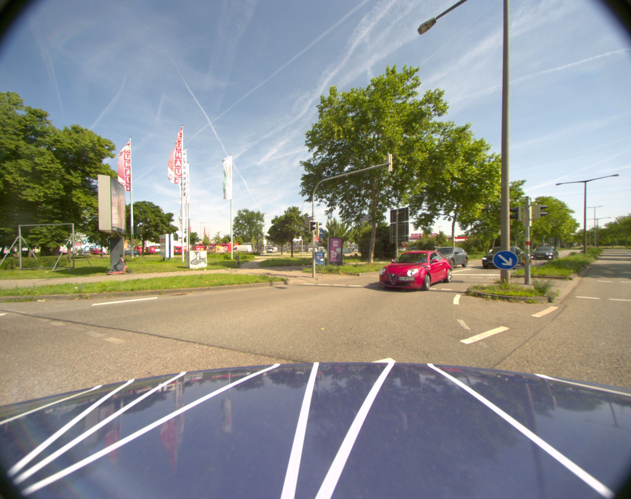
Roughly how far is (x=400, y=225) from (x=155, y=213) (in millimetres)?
33371

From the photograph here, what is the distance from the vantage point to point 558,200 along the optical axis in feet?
197

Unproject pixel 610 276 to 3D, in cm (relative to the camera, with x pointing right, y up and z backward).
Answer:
(1563, -129, -1180)

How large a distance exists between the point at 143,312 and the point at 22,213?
125 ft

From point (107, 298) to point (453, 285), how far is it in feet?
43.2

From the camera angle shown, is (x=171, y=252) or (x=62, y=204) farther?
(x=62, y=204)

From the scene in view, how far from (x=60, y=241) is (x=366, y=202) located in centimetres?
3950

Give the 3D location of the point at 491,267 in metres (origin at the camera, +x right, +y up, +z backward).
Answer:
(5.54, -0.50, -7.01)

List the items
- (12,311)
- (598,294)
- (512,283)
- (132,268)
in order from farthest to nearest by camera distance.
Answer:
(132,268) → (512,283) → (598,294) → (12,311)

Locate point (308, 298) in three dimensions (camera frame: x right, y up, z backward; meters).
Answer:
(-0.30, -1.61, -7.63)

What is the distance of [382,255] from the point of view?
3073 cm

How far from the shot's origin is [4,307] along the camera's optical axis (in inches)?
267

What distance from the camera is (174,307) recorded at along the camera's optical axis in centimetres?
655

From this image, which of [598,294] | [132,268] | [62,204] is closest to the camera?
[598,294]

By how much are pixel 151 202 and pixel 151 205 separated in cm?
44

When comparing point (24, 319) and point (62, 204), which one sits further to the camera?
point (62, 204)

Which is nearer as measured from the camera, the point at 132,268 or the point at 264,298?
the point at 264,298

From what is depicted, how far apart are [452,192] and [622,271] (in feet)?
42.6

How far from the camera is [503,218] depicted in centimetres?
3397

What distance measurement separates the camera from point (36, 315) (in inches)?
231

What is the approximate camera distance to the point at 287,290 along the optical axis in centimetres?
929

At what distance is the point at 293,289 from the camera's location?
31.8 ft

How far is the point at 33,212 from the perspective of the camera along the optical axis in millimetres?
27465
